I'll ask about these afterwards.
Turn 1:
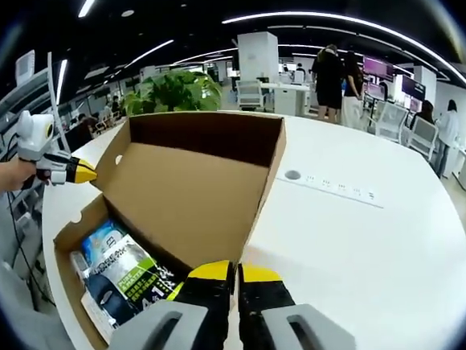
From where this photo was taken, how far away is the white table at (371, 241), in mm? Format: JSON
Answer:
{"result_mm": 217}
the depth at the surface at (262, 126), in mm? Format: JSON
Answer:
{"result_mm": 167}
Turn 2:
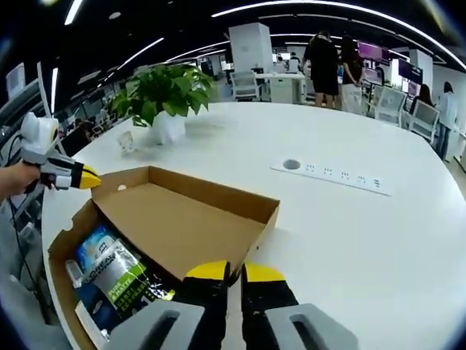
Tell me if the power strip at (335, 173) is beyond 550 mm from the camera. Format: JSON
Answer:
{"result": false}
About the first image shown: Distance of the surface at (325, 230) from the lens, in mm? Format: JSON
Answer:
{"result_mm": 261}
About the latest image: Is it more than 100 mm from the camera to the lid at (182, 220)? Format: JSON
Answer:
{"result": true}
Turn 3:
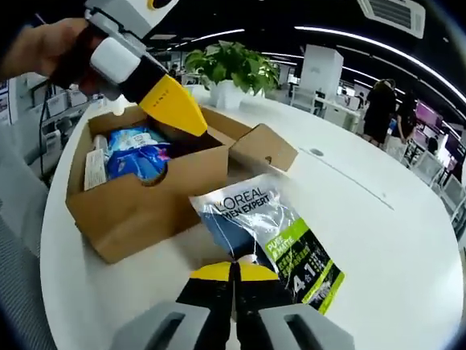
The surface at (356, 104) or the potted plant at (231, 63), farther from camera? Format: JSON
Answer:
{"result": "surface at (356, 104)"}
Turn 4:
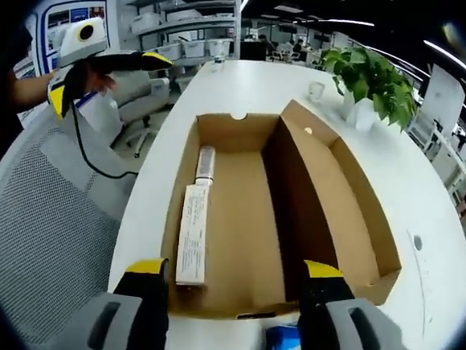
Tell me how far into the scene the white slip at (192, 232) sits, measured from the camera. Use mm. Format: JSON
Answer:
{"result_mm": 164}
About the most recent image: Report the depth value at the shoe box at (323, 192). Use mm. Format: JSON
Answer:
{"result_mm": 177}
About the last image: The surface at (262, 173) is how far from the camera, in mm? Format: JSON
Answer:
{"result_mm": 305}
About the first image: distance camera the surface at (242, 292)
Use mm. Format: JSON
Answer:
{"result_mm": 69}
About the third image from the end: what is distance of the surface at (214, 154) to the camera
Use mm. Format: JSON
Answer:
{"result_mm": 473}
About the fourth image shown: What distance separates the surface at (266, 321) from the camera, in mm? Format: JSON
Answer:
{"result_mm": 145}
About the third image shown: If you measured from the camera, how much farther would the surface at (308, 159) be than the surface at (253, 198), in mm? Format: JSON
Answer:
{"result_mm": 224}
